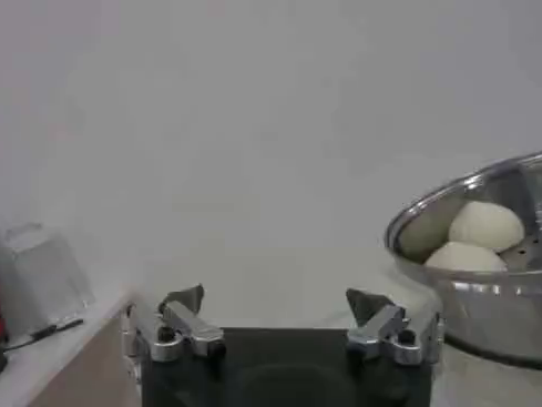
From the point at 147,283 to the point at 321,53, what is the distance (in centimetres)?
56.0

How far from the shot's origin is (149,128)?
68.9cm

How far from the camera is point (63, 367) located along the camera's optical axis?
52.1 centimetres

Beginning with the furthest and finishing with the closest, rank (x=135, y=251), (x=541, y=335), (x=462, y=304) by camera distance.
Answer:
(x=135, y=251) > (x=462, y=304) > (x=541, y=335)

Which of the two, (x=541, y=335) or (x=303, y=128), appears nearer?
(x=541, y=335)

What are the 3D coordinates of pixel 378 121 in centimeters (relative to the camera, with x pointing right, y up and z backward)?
(18.8, 14.4, -64.8)

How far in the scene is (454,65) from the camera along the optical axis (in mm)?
614

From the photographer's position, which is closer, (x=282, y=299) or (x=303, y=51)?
(x=303, y=51)

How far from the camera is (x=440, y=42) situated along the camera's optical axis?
0.61 metres

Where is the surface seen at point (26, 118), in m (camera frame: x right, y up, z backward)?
(-0.488, 0.170, -0.706)

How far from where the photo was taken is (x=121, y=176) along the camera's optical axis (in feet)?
2.34

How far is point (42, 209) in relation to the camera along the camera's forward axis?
73.9 centimetres

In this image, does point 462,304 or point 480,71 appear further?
point 480,71

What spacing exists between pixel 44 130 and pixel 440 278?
2.452ft

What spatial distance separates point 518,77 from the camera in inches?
23.84

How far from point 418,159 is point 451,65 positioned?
0.16 metres

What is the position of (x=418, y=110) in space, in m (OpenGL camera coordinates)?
(0.253, 0.160, -0.637)

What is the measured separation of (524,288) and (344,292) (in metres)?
0.50

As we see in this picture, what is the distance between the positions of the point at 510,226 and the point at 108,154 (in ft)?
2.19

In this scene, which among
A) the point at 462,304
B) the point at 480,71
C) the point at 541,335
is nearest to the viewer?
the point at 541,335

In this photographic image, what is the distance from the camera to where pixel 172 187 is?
70.8 centimetres

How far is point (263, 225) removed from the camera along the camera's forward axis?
0.71 meters

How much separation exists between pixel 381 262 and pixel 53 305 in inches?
26.88
